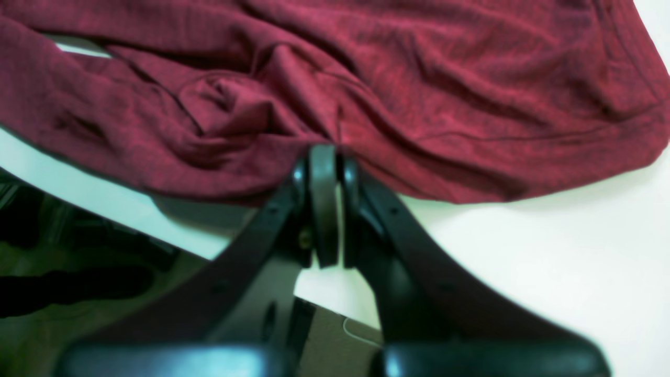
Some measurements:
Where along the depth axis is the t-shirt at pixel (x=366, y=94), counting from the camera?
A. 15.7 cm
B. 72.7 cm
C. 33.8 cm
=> A. 15.7 cm
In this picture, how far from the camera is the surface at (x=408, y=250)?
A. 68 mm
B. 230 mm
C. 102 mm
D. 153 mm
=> A. 68 mm
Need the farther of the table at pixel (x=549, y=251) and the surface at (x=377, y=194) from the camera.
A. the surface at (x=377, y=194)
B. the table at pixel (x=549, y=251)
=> B. the table at pixel (x=549, y=251)
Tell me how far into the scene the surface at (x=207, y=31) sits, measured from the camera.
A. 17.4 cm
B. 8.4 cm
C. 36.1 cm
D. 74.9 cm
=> A. 17.4 cm
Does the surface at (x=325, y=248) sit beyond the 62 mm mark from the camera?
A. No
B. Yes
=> B. Yes
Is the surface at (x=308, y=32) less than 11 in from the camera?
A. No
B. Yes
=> B. Yes
